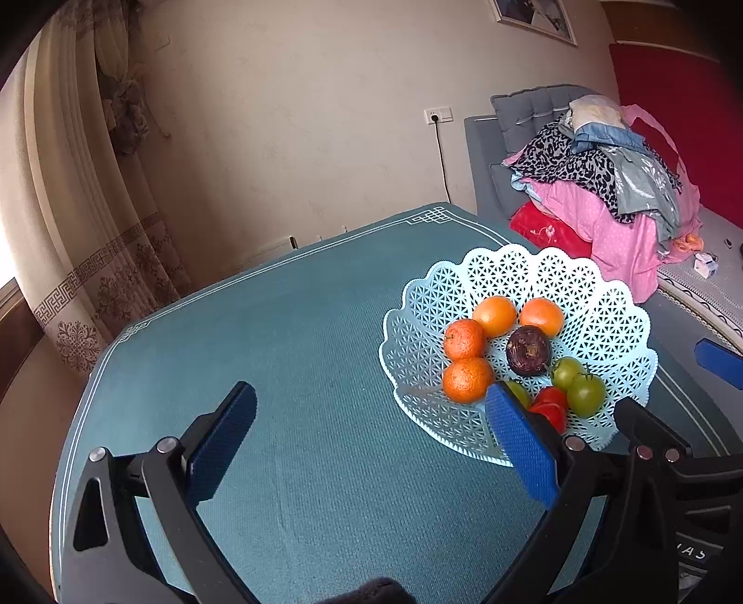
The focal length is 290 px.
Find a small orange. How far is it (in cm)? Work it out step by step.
Position in the image: (465, 340)
Endpoints: (443, 342), (485, 335)
Apparent size = sqrt((485 - 443)^2 + (342 - 335)^2) = 43 px
True size ≈ 3.4 cm
Distance from the camera = focal length * true size / apparent size = 290 * 3.4 / 43 = 22.9 cm
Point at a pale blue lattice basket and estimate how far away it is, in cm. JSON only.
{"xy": [604, 332], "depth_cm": 18.0}
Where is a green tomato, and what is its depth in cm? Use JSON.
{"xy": [586, 393], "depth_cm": 14.0}
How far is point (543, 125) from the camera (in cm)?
122.1
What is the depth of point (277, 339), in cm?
33.0
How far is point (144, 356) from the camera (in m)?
0.357
